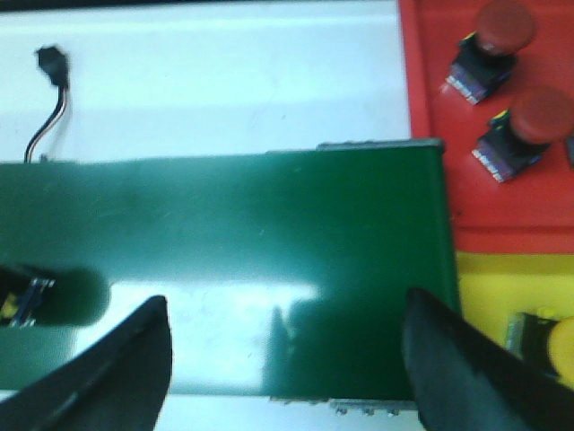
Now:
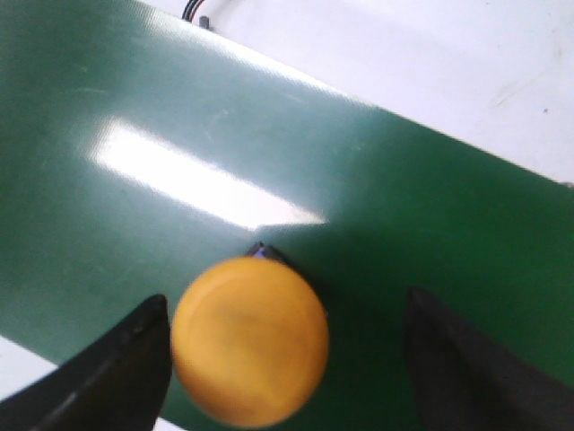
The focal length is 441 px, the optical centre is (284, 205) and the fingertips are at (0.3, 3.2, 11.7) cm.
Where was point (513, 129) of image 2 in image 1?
[268, 135]
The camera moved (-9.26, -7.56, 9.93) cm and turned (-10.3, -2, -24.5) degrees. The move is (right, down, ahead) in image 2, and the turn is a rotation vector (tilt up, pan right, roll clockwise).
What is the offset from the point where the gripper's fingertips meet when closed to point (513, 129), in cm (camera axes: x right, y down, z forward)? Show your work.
In image 1: (268, 135)
Lens distortion: small
With the camera's turn undone = (268, 135) rotated by (10.3, 2, 24.5) degrees = (332, 56)
Disparity in x = 332 − 513 = -181 px
Pixels from centre = 332 − 284 = 48 px
Depth = (focal length × move right − pixels from centre × move ahead) / disparity = (441 × (-9.26) − 48 × 9.93) / (-181) = (-4083.66 − 476.64) / (-181) = -4560.3 / (-181) = 25.2 cm
Right of the camera = (x − centre x) × depth / focal length = (513 − 284) × 25.2 / 441 = 13.1 cm
Down from the camera = (y − centre y) × depth / focal length = (129 − 205) × 25.2 / 441 = -4.3 cm
From the fingertips = (right, down, depth) − fingertips = (13.1, -4.3, 25.2) − (0.3, 3.2, 11.7) = (12.8, -7.5, 13.5) cm
Is that point where the fingertips would close? no
